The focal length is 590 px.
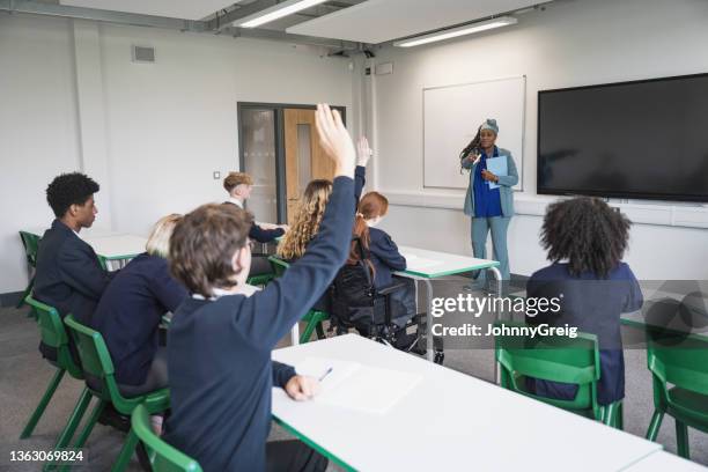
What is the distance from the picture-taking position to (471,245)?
6.85 m

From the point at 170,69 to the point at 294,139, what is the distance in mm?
1795

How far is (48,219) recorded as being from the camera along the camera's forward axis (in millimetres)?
6172

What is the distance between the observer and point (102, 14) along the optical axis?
18.9ft

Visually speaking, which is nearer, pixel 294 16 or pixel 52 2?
pixel 52 2

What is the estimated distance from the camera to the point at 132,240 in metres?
5.35

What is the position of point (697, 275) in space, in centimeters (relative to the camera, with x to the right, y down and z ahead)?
(291, 34, 504)

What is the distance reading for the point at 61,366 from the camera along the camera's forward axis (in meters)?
2.82

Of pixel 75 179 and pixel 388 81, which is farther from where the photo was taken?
pixel 388 81

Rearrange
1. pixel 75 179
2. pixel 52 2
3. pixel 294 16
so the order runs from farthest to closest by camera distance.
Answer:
1. pixel 294 16
2. pixel 52 2
3. pixel 75 179

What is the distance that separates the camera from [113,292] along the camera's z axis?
2.38m

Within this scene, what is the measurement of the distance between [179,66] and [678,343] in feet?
19.8

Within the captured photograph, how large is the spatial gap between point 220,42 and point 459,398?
20.6 feet

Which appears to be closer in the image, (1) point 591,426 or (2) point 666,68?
(1) point 591,426

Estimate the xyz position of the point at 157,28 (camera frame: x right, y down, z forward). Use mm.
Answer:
(-2166, -2294, 6566)

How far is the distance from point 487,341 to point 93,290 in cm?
299

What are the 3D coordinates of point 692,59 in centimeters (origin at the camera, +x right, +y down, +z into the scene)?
(279, -145, 489)

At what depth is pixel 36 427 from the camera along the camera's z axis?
3.26 meters

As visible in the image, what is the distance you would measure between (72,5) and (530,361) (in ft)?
15.9

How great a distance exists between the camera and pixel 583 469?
4.40 ft

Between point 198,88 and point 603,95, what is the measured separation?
4361mm

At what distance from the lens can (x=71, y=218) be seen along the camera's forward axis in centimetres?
312

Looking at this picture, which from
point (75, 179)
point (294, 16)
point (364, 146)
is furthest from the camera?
point (294, 16)
